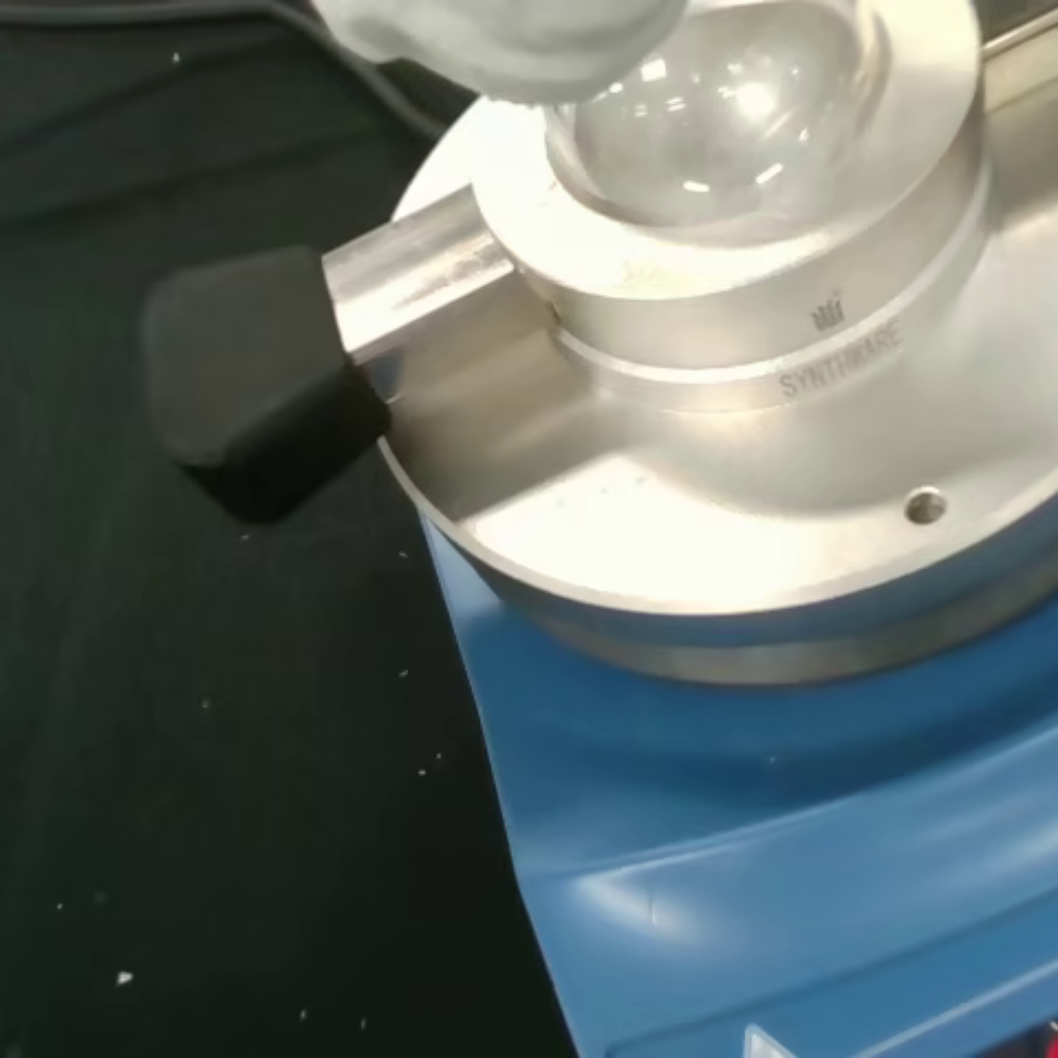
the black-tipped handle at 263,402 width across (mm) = 31
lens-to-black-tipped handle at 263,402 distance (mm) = 208
